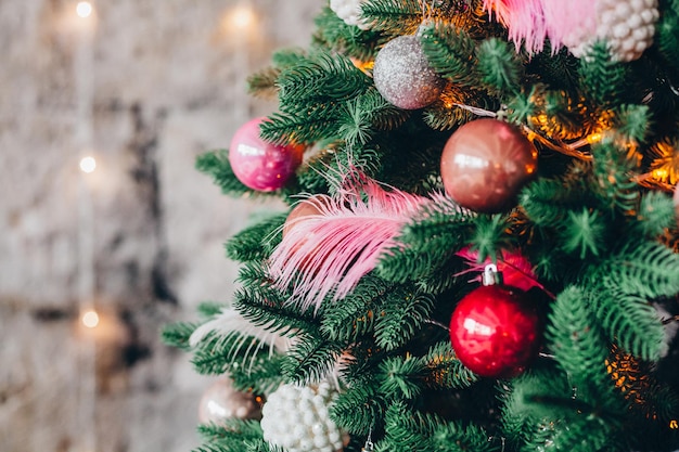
I'm curious how wide the pink feather ornament at <340, 240> is.
=> 0.069 meters
I'm wondering whether the rose gold bauble at <487, 165> is less wide than 0.029 meters. Reply YES or NO.
=> NO
Planning a pinch grasp on the silver glitter bauble at <406, 74>: how wide is it?
=> 0.051 meters
Ranking the green pine branch at <578, 343> and the pink feather ornament at <340, 240> by distance from the camera, which comes out farther?
=> The pink feather ornament
The rose gold bauble at <487, 165> from the silver glitter bauble at <406, 74>, distance?
=> 0.098 meters
Camera distance of the pink glitter bauble at <261, 158>?
=> 0.652 meters
